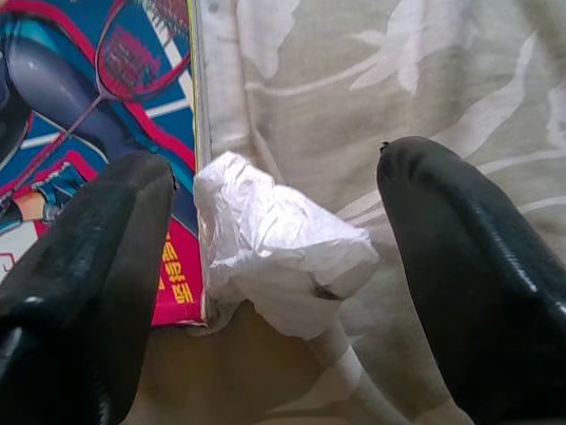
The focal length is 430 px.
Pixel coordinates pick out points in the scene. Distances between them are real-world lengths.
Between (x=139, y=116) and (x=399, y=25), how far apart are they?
0.09 meters

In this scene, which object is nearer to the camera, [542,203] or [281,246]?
[281,246]

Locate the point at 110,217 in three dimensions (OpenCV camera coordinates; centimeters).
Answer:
(-2.6, 0.1, 6.2)

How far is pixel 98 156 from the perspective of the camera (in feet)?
0.46

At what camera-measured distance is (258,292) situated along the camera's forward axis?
9.3 centimetres

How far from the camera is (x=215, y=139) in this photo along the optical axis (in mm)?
135

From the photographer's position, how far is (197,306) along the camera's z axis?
120mm

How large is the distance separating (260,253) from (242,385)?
6.7 cm

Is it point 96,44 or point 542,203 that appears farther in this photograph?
point 96,44

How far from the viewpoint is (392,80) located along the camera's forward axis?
13.5cm

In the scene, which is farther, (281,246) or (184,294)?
(184,294)

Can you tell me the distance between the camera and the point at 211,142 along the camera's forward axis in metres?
0.14

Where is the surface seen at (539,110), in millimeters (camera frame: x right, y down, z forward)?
(75, -30, 125)

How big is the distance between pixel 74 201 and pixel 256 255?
0.04 meters

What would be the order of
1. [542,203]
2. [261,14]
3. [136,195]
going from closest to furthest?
[136,195] → [542,203] → [261,14]

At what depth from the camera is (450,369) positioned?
0.08m

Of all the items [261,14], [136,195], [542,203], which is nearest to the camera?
[136,195]

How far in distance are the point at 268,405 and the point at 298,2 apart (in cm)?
13.6

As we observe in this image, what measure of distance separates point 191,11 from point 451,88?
9.0 centimetres

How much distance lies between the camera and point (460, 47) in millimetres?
133

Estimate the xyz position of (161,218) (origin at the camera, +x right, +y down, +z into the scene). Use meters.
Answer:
(-0.026, 0.001, 0.089)

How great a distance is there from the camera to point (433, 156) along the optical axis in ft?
0.27
